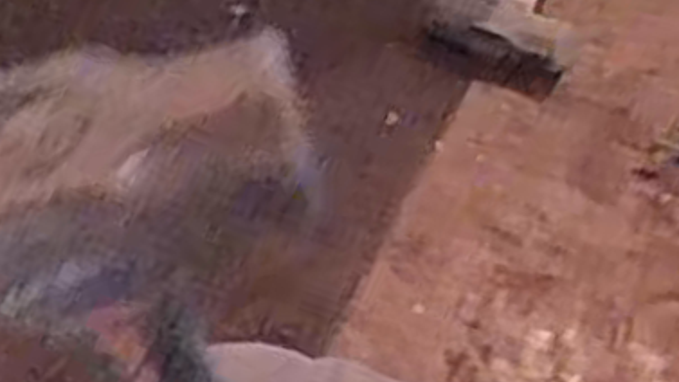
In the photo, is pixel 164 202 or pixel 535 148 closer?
pixel 164 202

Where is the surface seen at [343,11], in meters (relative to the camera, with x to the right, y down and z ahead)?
(0.003, -0.173, 1.289)

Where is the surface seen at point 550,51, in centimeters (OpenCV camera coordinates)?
(18.1, -12.0, 116.3)

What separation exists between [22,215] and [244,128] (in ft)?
0.15

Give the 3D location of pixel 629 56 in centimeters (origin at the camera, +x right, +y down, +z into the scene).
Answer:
(25.3, -11.8, 118.6)

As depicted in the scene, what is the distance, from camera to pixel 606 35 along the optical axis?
3.912ft

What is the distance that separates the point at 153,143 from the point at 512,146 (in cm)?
90.3

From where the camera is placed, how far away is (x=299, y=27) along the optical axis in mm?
1266

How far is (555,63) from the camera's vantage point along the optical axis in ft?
3.83

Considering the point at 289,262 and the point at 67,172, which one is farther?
the point at 289,262

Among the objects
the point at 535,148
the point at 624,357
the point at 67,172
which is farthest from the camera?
the point at 535,148

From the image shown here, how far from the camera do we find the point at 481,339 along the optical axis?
102.2 centimetres

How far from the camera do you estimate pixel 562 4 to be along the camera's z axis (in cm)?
120.1

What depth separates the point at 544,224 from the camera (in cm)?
108.5

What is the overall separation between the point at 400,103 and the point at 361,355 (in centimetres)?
24.8

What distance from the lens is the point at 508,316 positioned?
1034mm

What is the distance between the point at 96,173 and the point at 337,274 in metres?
0.86

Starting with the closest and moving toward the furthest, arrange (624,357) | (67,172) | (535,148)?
(67,172)
(624,357)
(535,148)

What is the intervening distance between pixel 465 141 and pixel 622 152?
0.13m

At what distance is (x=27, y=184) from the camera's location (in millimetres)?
247

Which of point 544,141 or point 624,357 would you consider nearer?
point 624,357

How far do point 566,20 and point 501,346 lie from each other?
323mm

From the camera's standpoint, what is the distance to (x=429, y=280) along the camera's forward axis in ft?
3.45
